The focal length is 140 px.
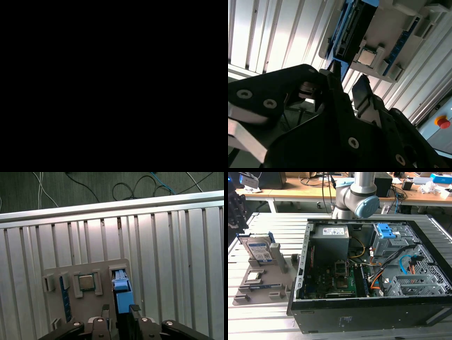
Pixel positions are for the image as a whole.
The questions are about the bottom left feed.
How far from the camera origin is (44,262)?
340 millimetres

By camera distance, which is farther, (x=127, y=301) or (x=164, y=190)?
(x=164, y=190)

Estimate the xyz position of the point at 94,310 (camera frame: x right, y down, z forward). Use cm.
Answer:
(-4.2, 12.8, 33.5)

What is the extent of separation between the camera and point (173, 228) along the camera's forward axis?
1.076 feet

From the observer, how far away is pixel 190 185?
113.2 centimetres

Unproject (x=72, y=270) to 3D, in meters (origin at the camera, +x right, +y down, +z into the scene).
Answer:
(-0.092, 0.032, 0.330)

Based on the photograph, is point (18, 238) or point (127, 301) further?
point (18, 238)

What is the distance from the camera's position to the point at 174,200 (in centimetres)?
32.1

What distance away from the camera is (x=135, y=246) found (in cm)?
33.3

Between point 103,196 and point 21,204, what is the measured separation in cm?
70.4

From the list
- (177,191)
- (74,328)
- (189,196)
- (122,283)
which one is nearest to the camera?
(74,328)

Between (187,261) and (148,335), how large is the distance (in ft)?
0.957

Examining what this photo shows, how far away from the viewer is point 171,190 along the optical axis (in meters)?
1.135

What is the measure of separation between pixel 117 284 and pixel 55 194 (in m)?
1.232

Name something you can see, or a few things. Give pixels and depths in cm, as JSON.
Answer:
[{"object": "disk", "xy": [123, 294], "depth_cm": 17.6}, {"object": "grey fixture", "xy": [87, 303], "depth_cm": 33.4}]

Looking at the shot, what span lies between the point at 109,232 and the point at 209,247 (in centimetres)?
24.0

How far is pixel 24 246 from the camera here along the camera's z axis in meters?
0.342

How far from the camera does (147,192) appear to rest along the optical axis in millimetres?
1140
